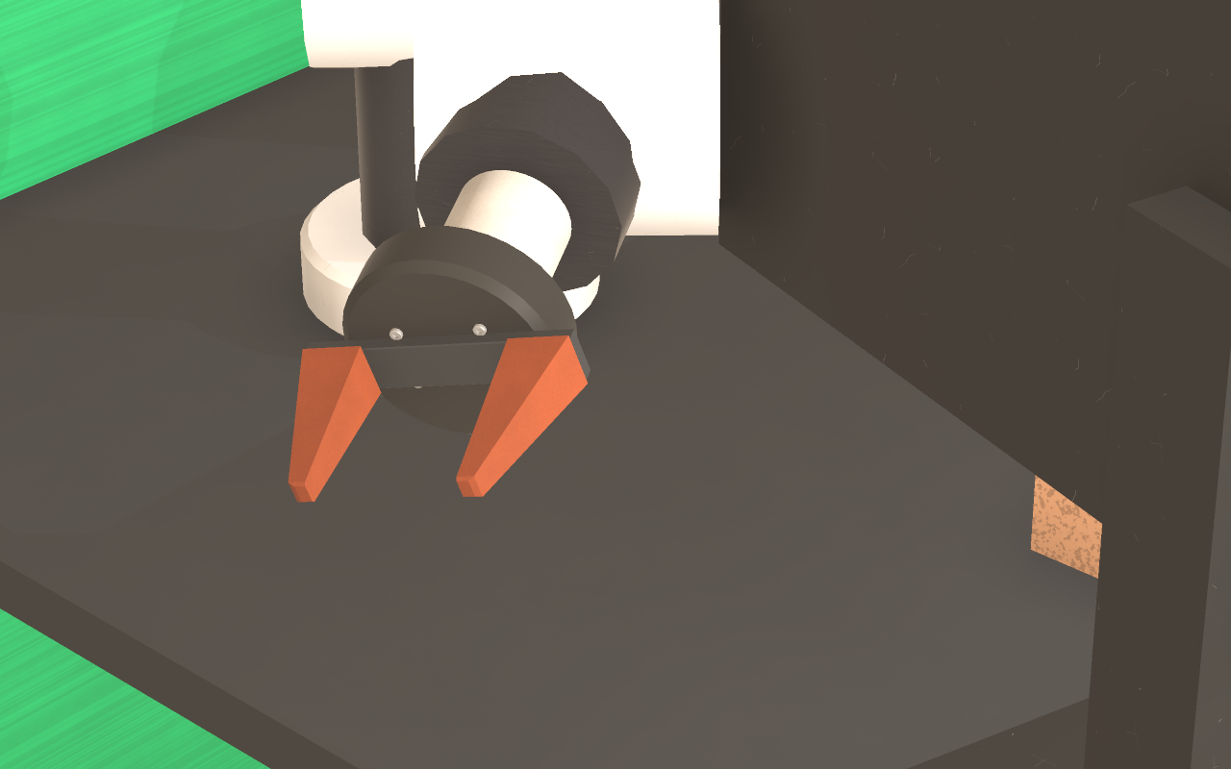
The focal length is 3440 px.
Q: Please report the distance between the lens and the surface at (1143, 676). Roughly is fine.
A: 4 feet
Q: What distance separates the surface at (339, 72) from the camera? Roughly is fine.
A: 6 feet
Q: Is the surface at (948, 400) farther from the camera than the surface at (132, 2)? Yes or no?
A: No
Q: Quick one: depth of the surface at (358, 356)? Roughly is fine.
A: 4 feet
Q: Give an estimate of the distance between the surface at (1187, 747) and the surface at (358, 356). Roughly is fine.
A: 1 foot
